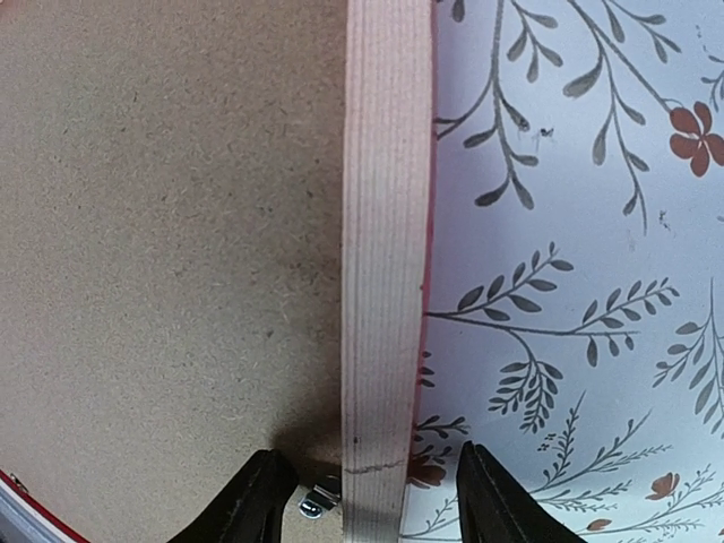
camera range to the surface at column 186, row 476 - 12 cm.
nearer to lens (the surface at column 151, row 121 / the surface at column 360, row 106) - The surface at column 360, row 106.
camera depth of the surface at column 217, row 347 - 10 cm.
the surface at column 481, row 460 depth from viewpoint - 8 cm.
the surface at column 429, row 243 z distance from camera - 8 cm.
the surface at column 117, row 72 range from camera - 10 cm.
Euclidean the surface at column 481, row 460–the surface at column 429, row 243 - 5 cm.
